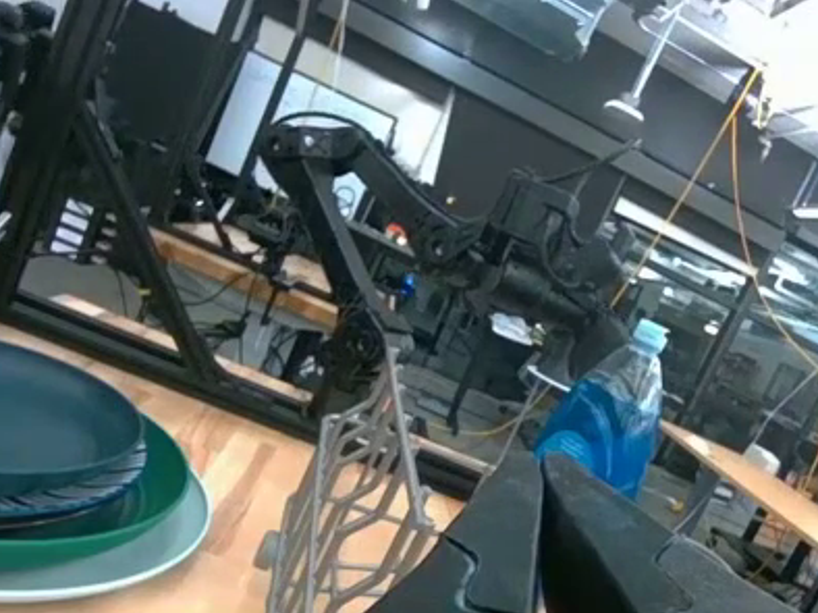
Distance from the end of the fingers to the larger green plate at (36,547), please. [meters] Round it. Answer in JSON.

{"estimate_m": 0.33}

